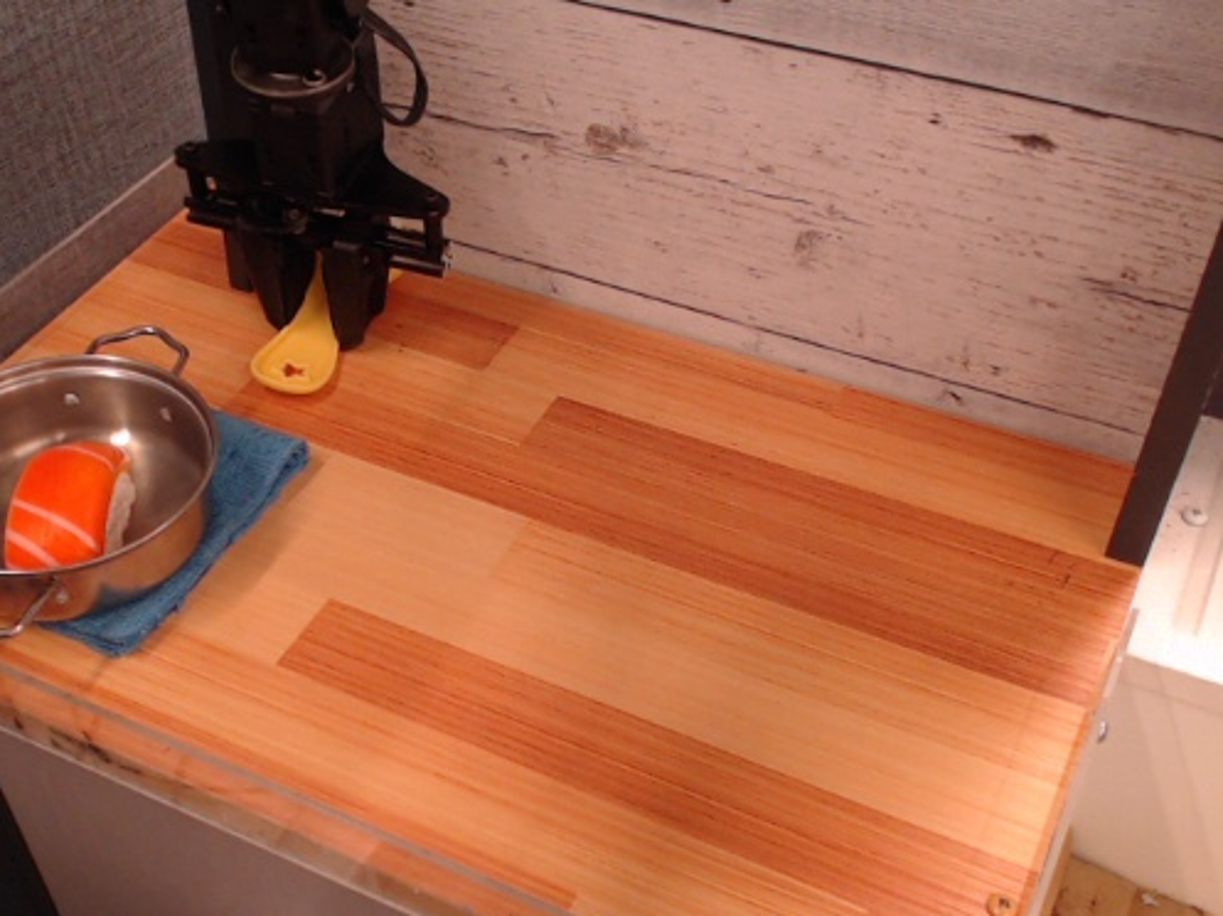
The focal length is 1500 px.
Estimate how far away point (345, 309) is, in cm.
55.0
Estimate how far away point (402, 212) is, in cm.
51.6
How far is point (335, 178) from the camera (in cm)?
51.7
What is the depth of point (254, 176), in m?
0.53
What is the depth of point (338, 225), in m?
0.54
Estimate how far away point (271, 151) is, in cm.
51.0
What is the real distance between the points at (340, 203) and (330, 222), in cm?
2.3
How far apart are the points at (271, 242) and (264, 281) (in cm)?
1.8
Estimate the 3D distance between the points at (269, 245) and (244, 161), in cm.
3.0
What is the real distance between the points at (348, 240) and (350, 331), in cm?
4.2
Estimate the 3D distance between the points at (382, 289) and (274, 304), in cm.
4.1
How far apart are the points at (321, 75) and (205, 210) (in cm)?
8.9
